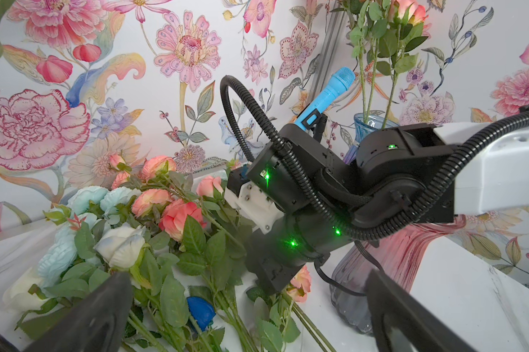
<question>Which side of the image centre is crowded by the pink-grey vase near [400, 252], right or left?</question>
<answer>right</answer>
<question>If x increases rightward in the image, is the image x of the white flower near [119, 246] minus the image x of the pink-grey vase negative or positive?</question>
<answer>negative</answer>
